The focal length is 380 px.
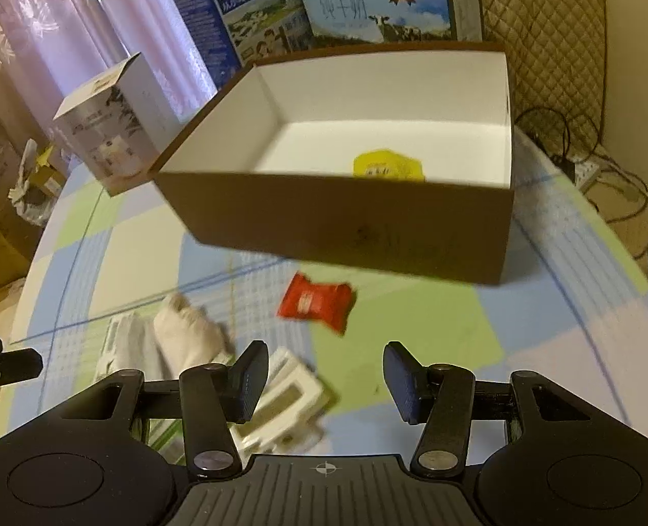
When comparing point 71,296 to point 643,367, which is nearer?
point 643,367

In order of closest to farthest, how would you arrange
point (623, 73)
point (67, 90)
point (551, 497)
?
point (551, 497) → point (623, 73) → point (67, 90)

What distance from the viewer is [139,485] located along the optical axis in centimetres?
4.8

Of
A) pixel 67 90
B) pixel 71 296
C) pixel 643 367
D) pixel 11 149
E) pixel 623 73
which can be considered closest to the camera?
pixel 643 367

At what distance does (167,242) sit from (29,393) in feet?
0.94

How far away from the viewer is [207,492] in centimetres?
4.9

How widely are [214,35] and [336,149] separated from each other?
0.27 m

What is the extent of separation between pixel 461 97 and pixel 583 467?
456mm

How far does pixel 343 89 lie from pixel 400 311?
312 mm

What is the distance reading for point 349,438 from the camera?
0.27 meters

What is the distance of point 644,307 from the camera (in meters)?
0.24

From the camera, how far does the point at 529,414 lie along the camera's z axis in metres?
0.07

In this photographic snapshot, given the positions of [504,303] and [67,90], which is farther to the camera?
[67,90]

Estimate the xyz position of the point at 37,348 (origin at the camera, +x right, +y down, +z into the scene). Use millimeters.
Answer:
(-403, 121, 419)

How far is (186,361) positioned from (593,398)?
33.4 centimetres

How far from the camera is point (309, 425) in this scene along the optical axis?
10.71 inches

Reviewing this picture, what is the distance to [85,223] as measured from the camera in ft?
1.84

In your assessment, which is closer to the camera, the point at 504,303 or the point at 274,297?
the point at 504,303

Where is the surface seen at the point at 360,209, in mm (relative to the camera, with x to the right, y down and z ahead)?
(27, -40, 287)

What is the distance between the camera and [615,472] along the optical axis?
44mm

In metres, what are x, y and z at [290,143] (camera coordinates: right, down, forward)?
(-0.047, -0.169, 0.520)

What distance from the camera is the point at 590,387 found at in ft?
0.75

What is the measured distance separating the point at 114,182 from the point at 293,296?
0.42 metres
